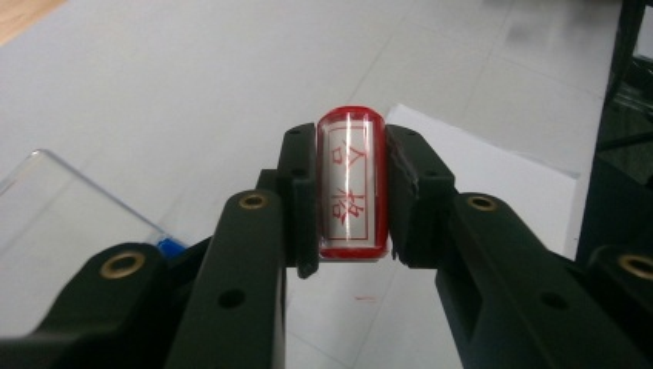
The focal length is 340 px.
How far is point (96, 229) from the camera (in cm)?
22.7
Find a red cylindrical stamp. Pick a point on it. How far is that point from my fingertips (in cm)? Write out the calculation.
Where the fingertips would meet: at (341, 170), depth ≈ 10.8 cm
Red cylindrical stamp: at (351, 189), depth ≈ 10.1 cm
Ahead = object depth - fingertip depth = 10.1 - 10.8 = -0.7 cm
Right of the fingertips ≈ 0.3 cm
Down from the fingertips ≈ 0.6 cm
Straight-line distance = sqrt(ahead^2 + right^2 + down^2) = sqrt((-0.7)^2 + 0.3^2 + 0.6^2) = 1.0 cm
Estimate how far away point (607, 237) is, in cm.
34.4
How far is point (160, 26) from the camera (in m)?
0.317
